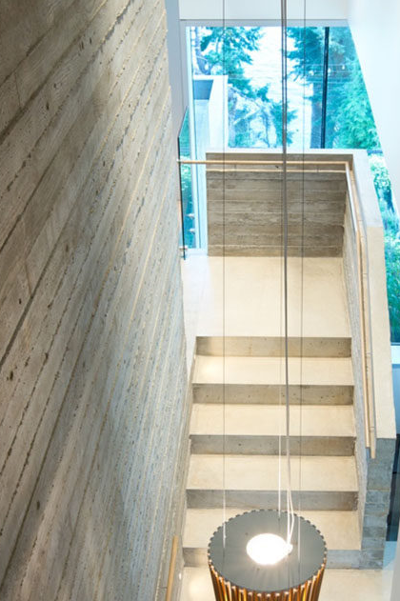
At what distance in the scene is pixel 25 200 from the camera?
6.09 ft

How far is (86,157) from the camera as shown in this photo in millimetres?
2475

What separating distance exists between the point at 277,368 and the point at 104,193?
380cm

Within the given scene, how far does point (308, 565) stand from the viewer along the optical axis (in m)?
2.42

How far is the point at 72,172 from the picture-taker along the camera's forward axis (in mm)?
2304

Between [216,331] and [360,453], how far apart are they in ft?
5.01

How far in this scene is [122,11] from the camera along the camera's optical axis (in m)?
3.06

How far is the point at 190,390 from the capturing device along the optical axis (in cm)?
600

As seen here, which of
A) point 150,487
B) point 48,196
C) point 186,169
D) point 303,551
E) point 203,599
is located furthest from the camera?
point 186,169

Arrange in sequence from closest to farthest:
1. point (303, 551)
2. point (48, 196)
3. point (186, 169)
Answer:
point (48, 196) → point (303, 551) → point (186, 169)

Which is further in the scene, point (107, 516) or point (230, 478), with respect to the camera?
point (230, 478)

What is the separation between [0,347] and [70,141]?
0.78 meters

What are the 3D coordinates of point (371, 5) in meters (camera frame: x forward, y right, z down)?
(5.23, 1.03, -1.76)

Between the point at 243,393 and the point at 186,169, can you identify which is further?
the point at 186,169

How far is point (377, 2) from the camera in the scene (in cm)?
493

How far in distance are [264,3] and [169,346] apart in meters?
4.17

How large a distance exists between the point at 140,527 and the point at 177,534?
157 centimetres

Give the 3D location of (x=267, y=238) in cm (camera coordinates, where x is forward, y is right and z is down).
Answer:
(757, 59, -54)

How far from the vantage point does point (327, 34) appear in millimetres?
8568

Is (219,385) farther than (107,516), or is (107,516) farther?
(219,385)

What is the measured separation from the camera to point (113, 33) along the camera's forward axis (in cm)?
290

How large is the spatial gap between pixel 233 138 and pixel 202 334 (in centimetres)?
363

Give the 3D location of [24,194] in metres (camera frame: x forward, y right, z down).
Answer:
(1.85, -0.36, -0.22)
